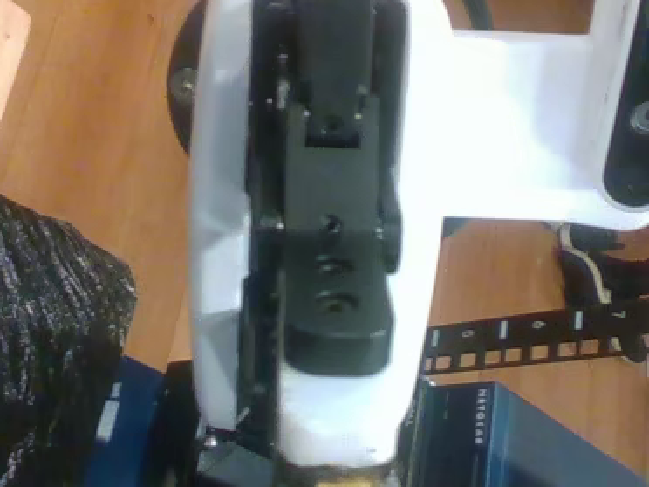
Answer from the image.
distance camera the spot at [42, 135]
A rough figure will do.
6 feet
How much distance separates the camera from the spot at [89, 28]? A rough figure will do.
6 feet
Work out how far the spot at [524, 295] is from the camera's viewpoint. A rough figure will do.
9 feet
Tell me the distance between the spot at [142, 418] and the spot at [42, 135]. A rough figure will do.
4 feet
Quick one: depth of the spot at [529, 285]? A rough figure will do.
9 feet
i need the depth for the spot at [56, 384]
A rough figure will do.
2 feet
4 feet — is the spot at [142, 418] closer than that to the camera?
yes
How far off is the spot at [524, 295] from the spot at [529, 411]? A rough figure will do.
7 feet
